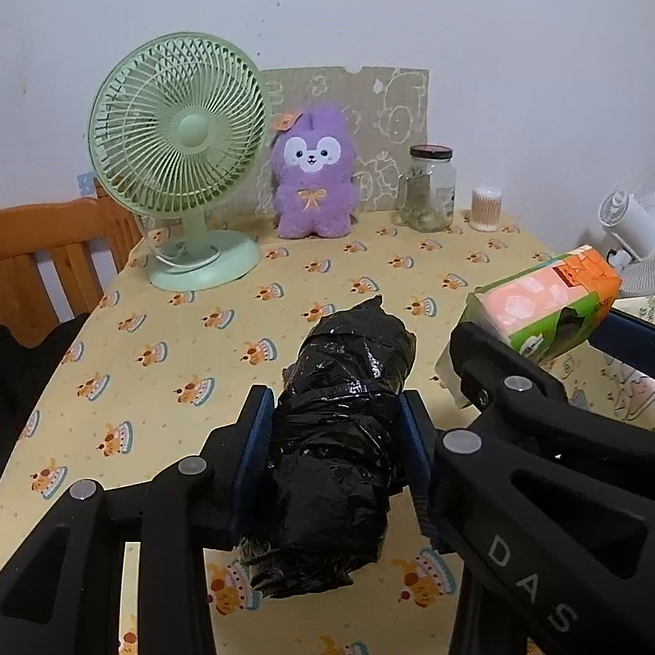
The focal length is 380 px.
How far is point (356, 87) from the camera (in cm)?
58.2
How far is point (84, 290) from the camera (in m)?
0.681
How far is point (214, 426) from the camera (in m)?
0.285
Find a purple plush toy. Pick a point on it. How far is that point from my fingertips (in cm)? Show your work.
Where the fingertips would meet: pixel (331, 397), depth ≈ 13.1 cm
Purple plush toy: pixel (315, 199), depth ≈ 56.8 cm
Forward = object depth - fingertip depth = 56.8 - 13.1 = 43.7 cm
Right of the fingertips ≈ -2.5 cm
Down from the fingertips ≈ -19.0 cm
Total distance = sqrt(forward^2 + right^2 + down^2) = sqrt(43.7^2 + (-2.5)^2 + (-19.0)^2) = 47.7 cm
